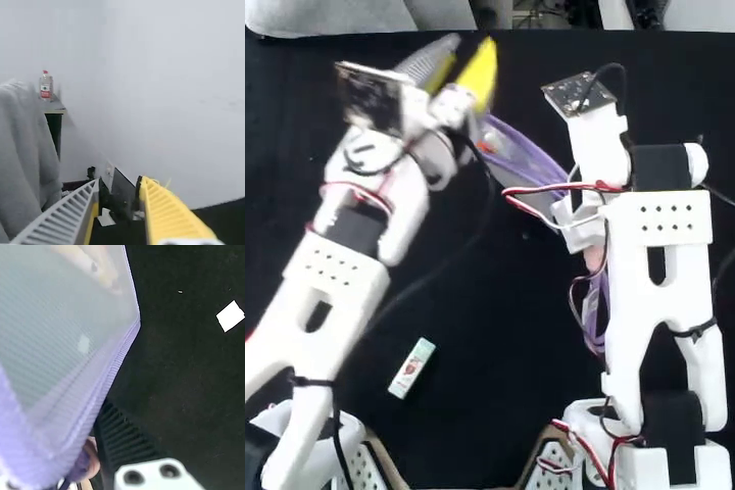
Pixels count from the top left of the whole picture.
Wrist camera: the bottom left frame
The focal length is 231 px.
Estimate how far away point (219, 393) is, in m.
0.261
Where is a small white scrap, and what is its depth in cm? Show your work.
Position in the image: (230, 315)
Opposite edges: (223, 308), (236, 324)
Size in the image = √((236 − 223)² + (324 − 308)²) = 21 px
Physical size ≈ 2.2 cm
Distance from the camera = focal length × physical size ÷ size in the image = 231 × 2.2 ÷ 21 = 24.2 cm
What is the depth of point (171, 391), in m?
0.260
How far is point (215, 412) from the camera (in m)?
0.267
